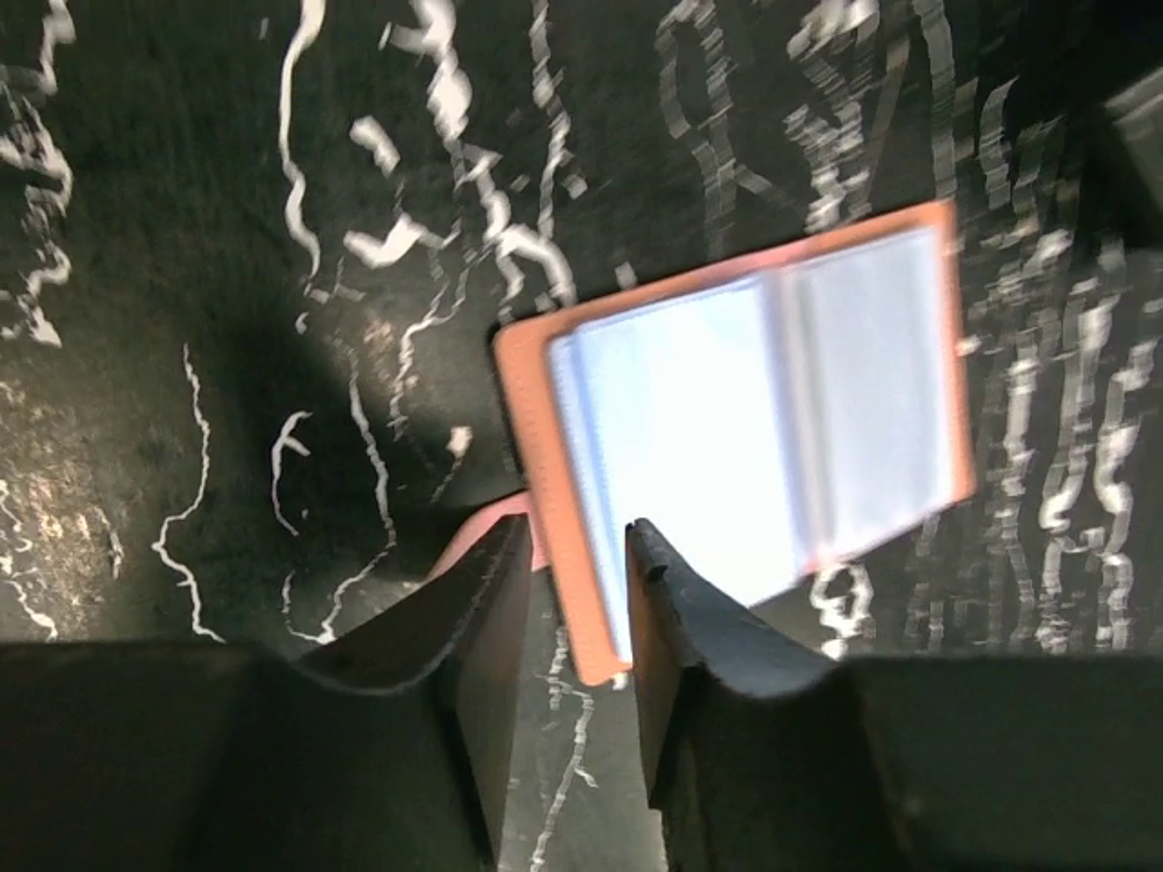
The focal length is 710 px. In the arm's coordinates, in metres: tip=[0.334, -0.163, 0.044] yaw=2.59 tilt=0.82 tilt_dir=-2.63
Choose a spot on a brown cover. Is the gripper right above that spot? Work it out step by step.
Brown cover: pixel (522, 344)
Going straight down, the gripper lands at: (511, 496)
Error right in the image ≈ 0.001 m
Error up in the image ≈ 0.038 m
Image right, in the arm's axes = (cos(yaw), sin(yaw)) = (cos(2.59), sin(2.59)) = (-0.852, 0.524)
Image up, in the arm's axes = (-sin(yaw), cos(yaw)) = (-0.524, -0.852)
Move = error right · image right + error up · image up = 0.001 · (-0.852, 0.524) + 0.038 · (-0.524, -0.852) = (-0.021, -0.032) m
Target = tip + move = (0.334, -0.163) + (-0.021, -0.032) = (0.313, -0.195) m
Length of the move = √((-0.021)² + (-0.032)²) = 0.038 m
Lined up (within 0.02 m)? 0.038 ≥ 0.02, so no
